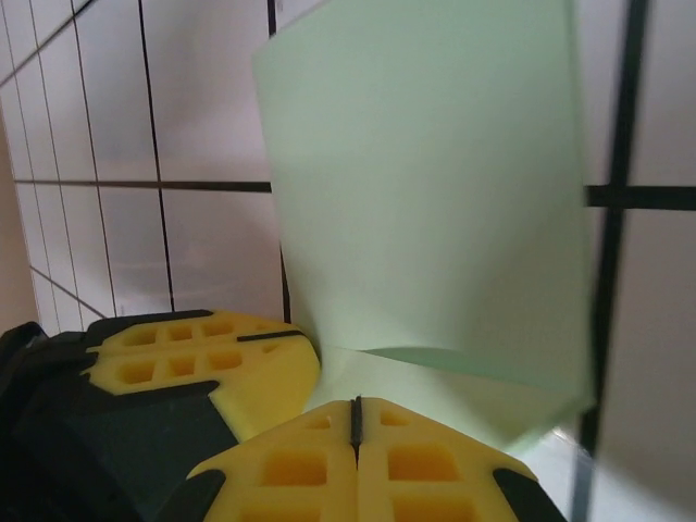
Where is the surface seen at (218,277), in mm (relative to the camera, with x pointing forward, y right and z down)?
(188, -57, 5)

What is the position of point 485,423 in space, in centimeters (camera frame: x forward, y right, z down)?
(10.5, 3.4, 3.9)

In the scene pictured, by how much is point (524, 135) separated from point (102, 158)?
0.265 meters

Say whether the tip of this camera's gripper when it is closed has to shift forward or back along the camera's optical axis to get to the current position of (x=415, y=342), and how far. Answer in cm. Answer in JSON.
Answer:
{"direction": "forward", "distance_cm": 2.3}

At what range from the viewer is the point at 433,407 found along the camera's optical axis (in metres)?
0.116

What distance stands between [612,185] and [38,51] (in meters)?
0.411

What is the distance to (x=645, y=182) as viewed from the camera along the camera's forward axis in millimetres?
74

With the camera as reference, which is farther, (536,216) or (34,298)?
(34,298)

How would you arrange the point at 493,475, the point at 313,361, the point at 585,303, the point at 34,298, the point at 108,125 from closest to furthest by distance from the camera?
the point at 493,475, the point at 585,303, the point at 313,361, the point at 108,125, the point at 34,298

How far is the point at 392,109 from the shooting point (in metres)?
0.108

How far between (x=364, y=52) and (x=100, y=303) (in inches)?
11.87

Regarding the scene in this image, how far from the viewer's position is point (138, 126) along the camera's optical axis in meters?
0.220

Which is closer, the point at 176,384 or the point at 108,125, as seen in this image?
the point at 176,384

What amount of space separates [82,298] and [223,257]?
0.838ft

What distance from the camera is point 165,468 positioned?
112mm

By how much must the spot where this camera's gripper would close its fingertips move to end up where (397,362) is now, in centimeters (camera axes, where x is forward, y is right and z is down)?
(2.9, 1.2, -0.7)

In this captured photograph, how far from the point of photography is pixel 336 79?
120mm

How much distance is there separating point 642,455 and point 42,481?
0.137 metres

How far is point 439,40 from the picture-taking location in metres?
0.096

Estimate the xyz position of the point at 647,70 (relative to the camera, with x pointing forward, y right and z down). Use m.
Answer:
(0.071, 0.050, -0.033)

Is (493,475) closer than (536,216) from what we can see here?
Yes

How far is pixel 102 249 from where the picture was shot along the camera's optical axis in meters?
0.299

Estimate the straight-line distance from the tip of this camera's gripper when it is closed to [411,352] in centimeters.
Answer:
3.1

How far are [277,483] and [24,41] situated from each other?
44.1cm

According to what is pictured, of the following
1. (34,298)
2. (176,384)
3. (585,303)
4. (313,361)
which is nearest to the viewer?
(585,303)

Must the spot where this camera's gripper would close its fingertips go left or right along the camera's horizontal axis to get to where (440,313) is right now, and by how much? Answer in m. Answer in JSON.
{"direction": "right", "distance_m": 0.022}

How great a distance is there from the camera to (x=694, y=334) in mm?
73
